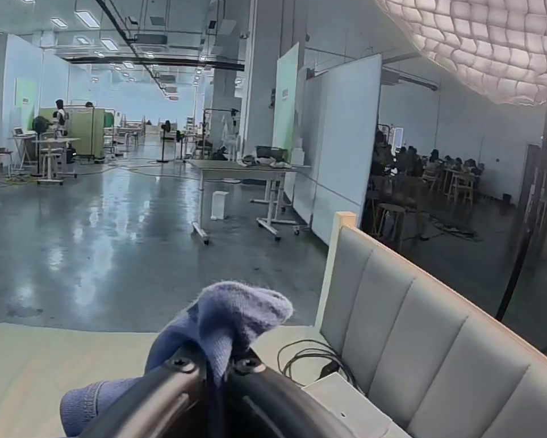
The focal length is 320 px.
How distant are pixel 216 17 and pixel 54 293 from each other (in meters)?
6.749

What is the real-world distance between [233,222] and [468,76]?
3195mm

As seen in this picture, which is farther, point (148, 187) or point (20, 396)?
point (148, 187)

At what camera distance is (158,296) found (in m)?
1.995

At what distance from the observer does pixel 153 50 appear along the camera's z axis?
629.4 cm

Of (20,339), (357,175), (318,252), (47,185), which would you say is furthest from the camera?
(47,185)

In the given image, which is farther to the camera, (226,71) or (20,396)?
(226,71)

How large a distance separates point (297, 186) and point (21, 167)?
5186mm

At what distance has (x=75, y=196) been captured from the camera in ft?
13.225

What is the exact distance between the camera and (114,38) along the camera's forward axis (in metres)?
5.959

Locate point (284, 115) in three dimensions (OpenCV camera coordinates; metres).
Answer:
(0.170, -1.309, 4.008)

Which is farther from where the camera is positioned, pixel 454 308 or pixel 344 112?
pixel 344 112

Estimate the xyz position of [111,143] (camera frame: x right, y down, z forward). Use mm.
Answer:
(-3280, -1565, 5933)

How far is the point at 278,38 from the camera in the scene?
17.927 feet

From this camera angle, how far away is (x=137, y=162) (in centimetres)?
608.4

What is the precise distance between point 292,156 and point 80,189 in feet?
10.726

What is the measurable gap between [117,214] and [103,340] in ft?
10.091

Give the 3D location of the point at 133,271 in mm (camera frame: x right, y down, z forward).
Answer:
(-1047, 408, 2261)

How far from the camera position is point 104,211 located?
356.6 centimetres

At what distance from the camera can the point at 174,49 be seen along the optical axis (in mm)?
6449

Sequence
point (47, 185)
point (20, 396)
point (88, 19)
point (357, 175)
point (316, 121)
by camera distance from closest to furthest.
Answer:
1. point (20, 396)
2. point (357, 175)
3. point (316, 121)
4. point (47, 185)
5. point (88, 19)

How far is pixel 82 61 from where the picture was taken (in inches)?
216.93

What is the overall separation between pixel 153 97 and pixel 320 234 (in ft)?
16.587
